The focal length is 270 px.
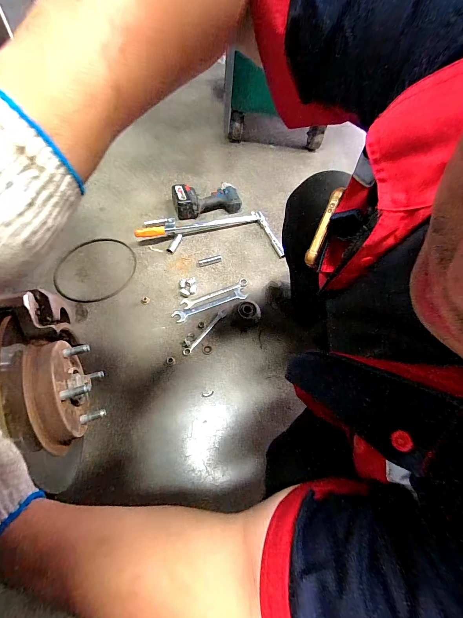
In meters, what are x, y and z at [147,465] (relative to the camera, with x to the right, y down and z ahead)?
(-0.197, 0.366, 0.635)

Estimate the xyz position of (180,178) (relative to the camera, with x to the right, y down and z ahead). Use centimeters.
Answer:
(-21.1, -53.9, 112.1)

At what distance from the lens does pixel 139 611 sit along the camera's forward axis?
19.5 cm

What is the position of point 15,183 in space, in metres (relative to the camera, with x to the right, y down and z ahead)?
(-0.110, -0.063, 0.138)

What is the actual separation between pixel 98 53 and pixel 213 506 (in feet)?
2.326

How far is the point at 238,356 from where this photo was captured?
2.570 feet

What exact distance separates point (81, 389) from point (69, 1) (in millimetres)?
353

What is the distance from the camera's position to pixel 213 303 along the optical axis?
0.850 meters

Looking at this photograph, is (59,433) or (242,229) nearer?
(59,433)

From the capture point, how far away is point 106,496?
0.588 metres

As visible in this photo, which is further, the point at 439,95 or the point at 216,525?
the point at 216,525

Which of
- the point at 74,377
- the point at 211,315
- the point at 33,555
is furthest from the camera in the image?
the point at 211,315

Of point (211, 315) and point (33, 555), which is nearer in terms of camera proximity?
point (33, 555)

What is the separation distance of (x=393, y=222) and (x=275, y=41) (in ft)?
0.509

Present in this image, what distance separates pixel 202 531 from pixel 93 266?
0.844m

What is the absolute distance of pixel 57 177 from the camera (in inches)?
5.92

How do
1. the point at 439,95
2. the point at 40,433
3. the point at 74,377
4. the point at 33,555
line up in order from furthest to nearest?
the point at 74,377, the point at 40,433, the point at 33,555, the point at 439,95

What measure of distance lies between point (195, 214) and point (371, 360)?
0.925 metres

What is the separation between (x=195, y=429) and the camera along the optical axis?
685 millimetres

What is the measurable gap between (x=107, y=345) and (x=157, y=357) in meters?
0.147

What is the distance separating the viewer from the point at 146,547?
8.59 inches

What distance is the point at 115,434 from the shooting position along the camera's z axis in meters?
0.661

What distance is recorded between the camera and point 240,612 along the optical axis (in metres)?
0.200
